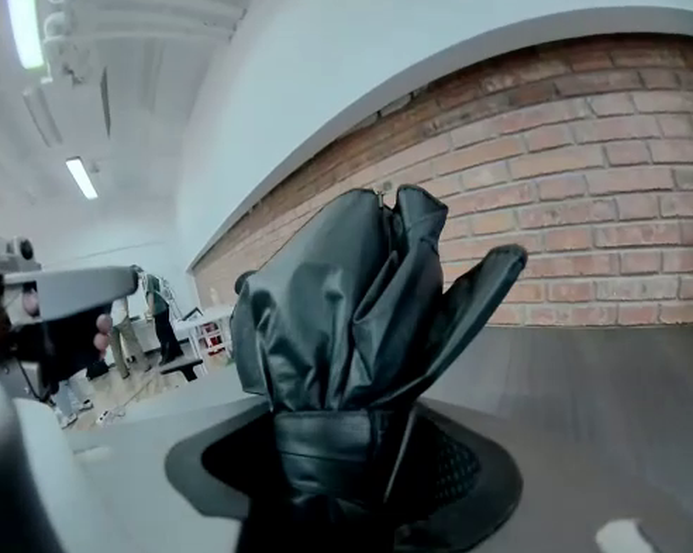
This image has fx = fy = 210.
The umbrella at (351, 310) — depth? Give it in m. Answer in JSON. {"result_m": 0.07}
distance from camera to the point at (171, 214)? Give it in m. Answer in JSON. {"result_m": 3.22}
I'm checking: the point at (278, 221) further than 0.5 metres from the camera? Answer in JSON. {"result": true}
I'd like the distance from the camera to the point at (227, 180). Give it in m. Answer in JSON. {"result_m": 1.19}
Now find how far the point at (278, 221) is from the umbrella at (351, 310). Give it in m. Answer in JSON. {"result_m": 1.15}
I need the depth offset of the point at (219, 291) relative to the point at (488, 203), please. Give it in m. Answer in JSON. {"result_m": 1.92}
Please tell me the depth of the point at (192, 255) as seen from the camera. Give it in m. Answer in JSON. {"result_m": 2.57}
